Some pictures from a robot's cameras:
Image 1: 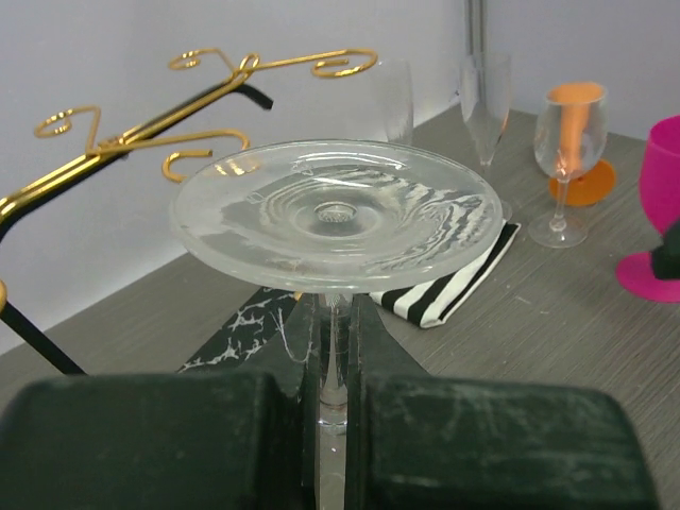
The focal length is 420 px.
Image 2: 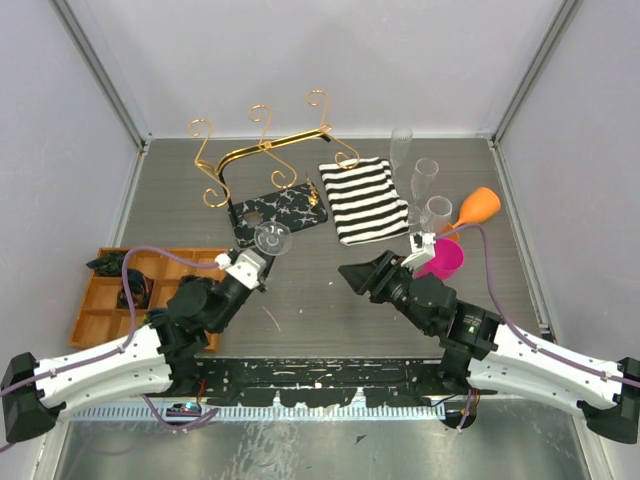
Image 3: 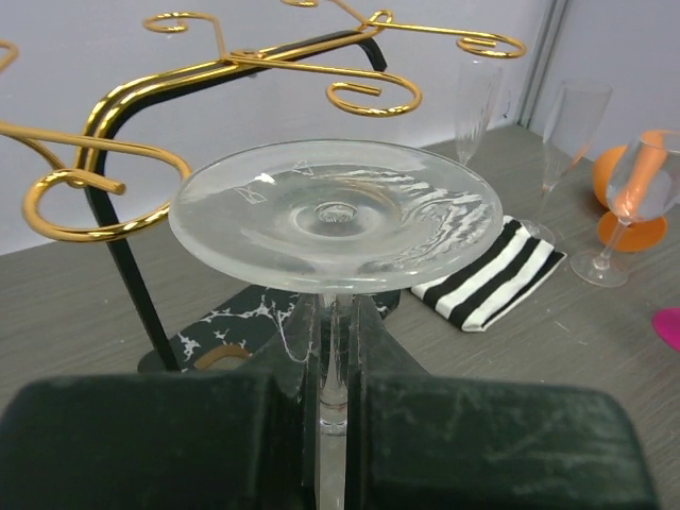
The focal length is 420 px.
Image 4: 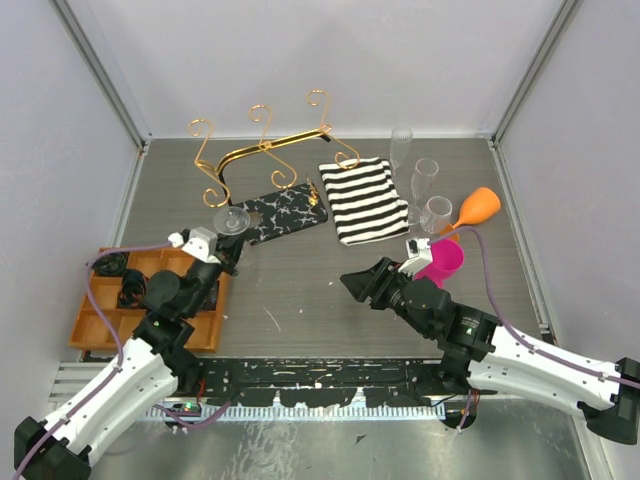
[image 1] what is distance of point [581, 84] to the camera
42.7 centimeters

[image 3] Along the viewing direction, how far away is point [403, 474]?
3.3 centimeters

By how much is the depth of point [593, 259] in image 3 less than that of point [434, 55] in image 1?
28.3 centimeters

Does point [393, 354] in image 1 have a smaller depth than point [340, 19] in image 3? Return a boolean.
True

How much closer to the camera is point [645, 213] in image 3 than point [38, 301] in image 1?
17.4 centimeters

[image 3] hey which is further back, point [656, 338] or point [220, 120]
Point [220, 120]

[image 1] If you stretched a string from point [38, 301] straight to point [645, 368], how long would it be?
77.0 centimeters

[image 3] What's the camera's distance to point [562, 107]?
45.9 centimeters

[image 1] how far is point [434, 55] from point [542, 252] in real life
51.1 centimeters

